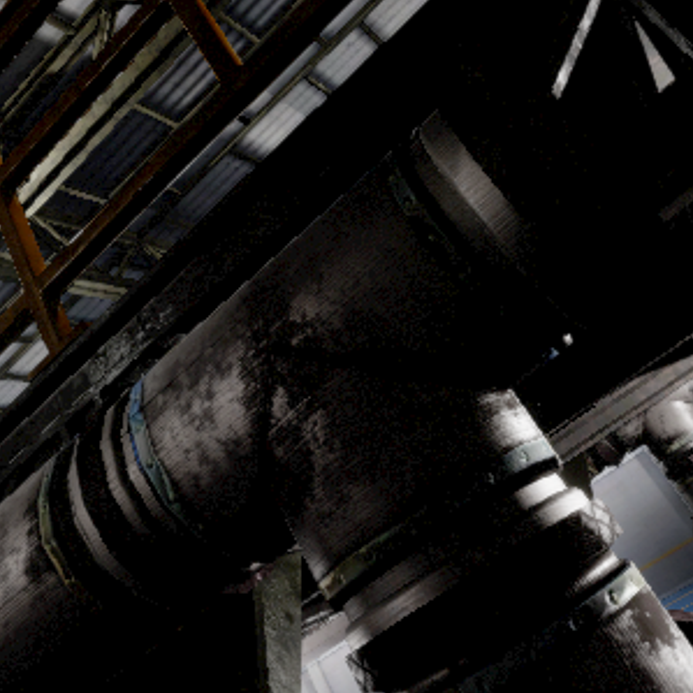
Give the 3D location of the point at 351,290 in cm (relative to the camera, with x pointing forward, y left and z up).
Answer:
(125, -1, 10)

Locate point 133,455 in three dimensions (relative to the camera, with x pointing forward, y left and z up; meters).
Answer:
(1.49, 0.42, -0.21)

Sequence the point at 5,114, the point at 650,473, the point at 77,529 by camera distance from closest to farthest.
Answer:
the point at 77,529
the point at 5,114
the point at 650,473

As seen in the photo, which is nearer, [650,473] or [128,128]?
[128,128]

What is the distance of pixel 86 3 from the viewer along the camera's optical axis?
682cm

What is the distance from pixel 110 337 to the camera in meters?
2.32

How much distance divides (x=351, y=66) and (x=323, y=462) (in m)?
9.21

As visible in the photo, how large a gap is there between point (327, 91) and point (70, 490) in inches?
351

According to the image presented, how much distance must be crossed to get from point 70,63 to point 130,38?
5.51 meters

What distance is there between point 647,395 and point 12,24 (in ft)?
14.9

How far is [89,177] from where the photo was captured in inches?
349

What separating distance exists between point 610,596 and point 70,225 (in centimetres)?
914

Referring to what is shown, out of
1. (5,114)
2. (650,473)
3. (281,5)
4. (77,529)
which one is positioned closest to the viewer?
(77,529)

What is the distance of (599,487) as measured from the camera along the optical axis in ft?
86.1

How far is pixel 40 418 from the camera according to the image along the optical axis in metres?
2.45

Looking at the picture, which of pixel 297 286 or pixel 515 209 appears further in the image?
pixel 297 286

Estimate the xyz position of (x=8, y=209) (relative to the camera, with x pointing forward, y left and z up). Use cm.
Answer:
(257, 121, 50)

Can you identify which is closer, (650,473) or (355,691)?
(650,473)

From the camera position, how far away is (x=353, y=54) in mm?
9390

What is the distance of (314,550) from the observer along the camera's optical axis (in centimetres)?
131

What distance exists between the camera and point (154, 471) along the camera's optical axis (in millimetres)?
1439

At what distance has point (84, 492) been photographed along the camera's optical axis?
1.50 metres

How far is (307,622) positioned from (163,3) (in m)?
4.76
